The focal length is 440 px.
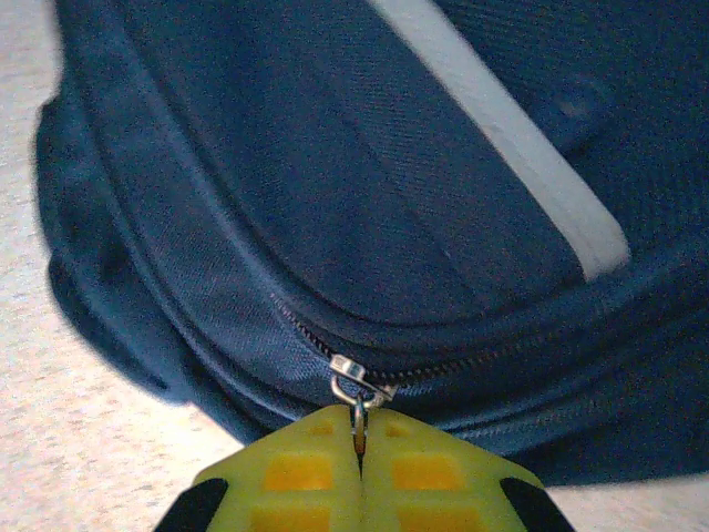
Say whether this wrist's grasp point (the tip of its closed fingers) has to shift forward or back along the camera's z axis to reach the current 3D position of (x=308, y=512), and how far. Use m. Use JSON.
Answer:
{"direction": "back", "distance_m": 0.035}

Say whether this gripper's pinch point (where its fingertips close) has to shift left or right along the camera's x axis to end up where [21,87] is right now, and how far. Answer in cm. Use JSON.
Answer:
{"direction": "left", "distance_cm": 22.3}

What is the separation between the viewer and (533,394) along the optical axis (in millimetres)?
80

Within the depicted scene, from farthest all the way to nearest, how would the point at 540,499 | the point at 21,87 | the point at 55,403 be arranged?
the point at 21,87 → the point at 55,403 → the point at 540,499

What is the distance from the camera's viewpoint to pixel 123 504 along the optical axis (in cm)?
21.6

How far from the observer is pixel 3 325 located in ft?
0.82

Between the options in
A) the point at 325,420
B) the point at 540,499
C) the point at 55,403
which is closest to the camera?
the point at 540,499

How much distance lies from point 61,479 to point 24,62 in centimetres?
26.6

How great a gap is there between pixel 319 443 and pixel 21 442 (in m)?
0.25

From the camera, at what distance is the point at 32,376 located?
0.790ft

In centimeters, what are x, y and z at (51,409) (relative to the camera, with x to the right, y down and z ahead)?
(-16.6, 7.6, 23.4)

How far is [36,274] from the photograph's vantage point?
25.4 cm

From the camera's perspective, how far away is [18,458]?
0.23m

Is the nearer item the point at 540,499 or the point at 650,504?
the point at 540,499

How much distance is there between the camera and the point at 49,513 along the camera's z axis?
0.22 m

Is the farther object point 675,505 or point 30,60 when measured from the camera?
point 30,60

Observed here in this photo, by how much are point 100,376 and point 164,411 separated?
4.4 centimetres

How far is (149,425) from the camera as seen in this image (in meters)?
0.22

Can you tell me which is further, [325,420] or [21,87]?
[21,87]

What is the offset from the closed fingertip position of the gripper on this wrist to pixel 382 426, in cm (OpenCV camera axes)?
(0.4, -0.5, -1.0)

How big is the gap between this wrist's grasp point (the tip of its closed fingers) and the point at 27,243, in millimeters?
266

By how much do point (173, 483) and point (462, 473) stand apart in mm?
196

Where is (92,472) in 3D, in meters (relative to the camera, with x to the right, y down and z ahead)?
(-0.137, 0.105, 0.222)

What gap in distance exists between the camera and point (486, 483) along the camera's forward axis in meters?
0.06

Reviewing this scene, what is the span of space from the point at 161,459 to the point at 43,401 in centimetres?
8.0

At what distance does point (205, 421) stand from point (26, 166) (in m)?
0.20

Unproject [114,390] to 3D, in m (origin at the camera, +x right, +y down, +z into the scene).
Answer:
(-0.128, 0.064, 0.229)
